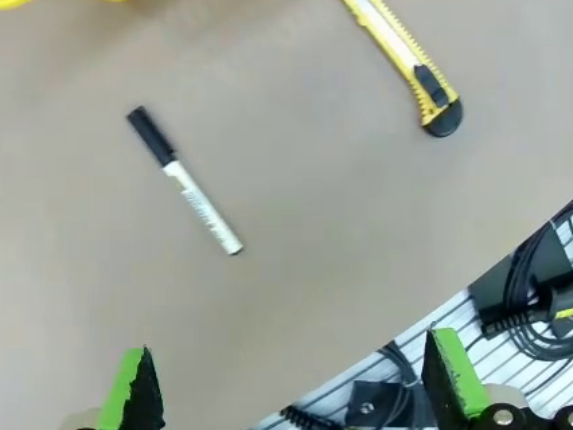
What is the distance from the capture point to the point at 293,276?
39.2 centimetres

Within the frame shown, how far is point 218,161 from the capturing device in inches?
14.59

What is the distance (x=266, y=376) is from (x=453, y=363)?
0.315 m

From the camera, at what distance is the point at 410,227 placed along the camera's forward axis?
0.390 metres

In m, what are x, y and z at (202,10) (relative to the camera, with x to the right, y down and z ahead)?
(-0.063, -0.157, 0.347)

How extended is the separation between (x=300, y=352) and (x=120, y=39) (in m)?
0.297

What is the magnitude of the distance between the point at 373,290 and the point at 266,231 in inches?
4.02

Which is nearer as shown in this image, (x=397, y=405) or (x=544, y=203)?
(x=544, y=203)

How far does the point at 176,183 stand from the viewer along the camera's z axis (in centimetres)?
36.6

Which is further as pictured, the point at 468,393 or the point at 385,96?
the point at 385,96

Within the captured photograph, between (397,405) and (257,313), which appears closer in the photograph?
(257,313)

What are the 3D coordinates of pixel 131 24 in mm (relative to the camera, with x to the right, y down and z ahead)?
(-120, -148, 346)

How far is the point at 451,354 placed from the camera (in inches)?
4.76

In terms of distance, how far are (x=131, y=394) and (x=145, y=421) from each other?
0.010 meters

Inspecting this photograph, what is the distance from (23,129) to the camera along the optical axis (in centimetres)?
35.5

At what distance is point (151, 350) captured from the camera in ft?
1.306

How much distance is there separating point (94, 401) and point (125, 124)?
25.4 cm

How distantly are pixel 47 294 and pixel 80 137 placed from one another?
14.1cm

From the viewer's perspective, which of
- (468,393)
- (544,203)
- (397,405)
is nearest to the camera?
(468,393)

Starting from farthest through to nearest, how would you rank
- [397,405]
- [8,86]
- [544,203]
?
1. [397,405]
2. [544,203]
3. [8,86]

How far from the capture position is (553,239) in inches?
21.27

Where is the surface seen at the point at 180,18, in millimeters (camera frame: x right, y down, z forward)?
(-80, -152, 347)

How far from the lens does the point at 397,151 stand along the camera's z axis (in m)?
0.377
